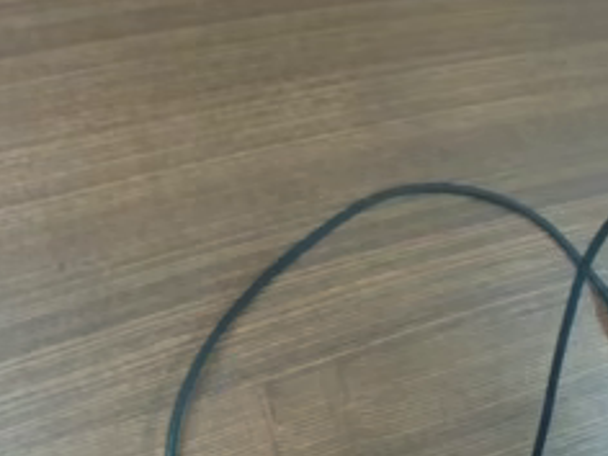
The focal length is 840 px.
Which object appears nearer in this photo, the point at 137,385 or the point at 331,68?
the point at 137,385

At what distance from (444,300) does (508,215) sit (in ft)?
0.205

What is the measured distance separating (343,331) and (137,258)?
10.2cm

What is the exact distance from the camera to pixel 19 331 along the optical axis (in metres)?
0.368

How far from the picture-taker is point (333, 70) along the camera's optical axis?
17.56 inches

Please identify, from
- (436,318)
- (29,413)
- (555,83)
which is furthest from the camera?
(555,83)

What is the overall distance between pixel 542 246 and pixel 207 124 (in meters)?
0.184

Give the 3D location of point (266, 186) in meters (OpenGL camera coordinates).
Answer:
(-0.018, 0.020, -0.416)

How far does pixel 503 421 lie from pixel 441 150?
14.5 centimetres

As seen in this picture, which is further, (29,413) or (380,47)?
(380,47)

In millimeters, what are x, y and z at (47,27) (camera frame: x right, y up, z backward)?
(-123, 97, -420)

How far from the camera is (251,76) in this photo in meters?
0.434

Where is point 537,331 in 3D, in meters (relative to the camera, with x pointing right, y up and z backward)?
(0.120, -0.053, -0.419)

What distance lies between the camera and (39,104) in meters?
0.406

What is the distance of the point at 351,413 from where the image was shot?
0.385 m

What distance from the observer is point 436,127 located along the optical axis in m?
0.448

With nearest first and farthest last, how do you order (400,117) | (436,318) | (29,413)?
1. (29,413)
2. (436,318)
3. (400,117)

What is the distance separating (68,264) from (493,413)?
0.696ft

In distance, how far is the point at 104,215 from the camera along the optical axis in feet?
1.291

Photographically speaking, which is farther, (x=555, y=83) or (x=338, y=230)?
(x=555, y=83)

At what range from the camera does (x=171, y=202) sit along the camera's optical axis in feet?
1.322

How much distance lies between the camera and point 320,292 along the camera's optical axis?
40.3 centimetres

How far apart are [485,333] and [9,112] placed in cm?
25.2
